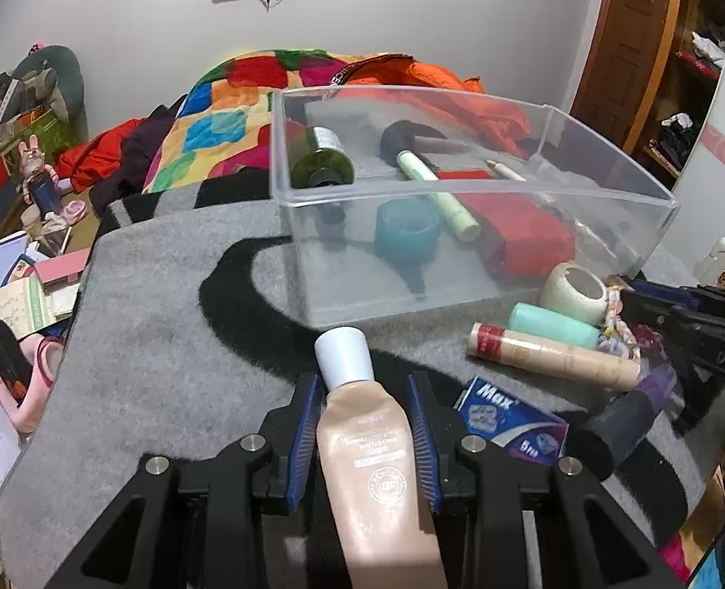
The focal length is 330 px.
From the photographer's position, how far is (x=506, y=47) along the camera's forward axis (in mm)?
1423

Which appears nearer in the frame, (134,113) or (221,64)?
(221,64)

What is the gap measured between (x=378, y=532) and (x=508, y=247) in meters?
0.126

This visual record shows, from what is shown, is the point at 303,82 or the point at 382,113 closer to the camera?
the point at 382,113

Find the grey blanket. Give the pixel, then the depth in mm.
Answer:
(163, 339), 136 mm

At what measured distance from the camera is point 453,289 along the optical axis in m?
0.153

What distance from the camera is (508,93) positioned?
1.700 m

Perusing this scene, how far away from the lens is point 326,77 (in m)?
0.675

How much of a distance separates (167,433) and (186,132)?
63.2 cm

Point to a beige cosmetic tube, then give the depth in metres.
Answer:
(365, 461), 0.090 metres

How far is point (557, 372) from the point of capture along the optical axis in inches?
4.69

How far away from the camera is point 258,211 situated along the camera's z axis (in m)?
0.208

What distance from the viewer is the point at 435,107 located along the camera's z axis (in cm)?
22.5

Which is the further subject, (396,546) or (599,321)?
(599,321)

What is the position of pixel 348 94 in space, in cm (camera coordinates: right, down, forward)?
(-1.0, -14.7, 20.6)

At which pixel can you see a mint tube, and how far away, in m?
(549, 322), 0.136 m

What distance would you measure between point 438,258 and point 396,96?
158 millimetres

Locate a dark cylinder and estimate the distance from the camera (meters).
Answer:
(625, 424), 0.089 meters

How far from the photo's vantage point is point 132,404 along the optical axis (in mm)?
113

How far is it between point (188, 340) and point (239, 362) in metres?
0.030

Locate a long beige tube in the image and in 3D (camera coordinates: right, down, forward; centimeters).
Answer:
[549, 355], at (7.9, 2.5, 12.0)

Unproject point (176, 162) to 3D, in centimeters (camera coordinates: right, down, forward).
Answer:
(-32.6, -23.2, 47.1)

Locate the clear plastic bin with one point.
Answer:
(471,196)
